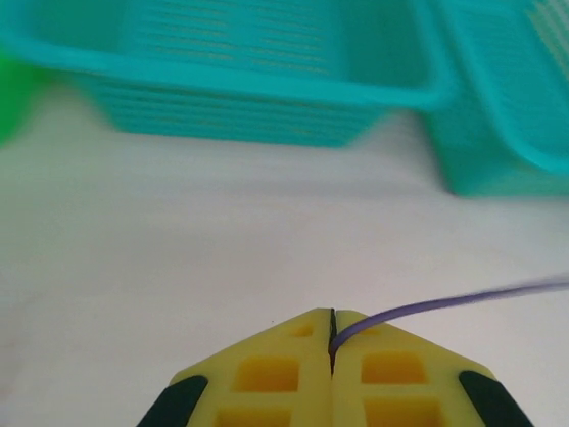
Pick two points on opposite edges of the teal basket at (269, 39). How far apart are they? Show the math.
Physical size: about 24.8 cm
Edges: (6, 41), (441, 41)
Size in pixels = 441 - 6 = 435 px
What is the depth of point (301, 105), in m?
0.256
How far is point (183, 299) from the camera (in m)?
0.251
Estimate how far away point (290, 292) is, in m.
0.268
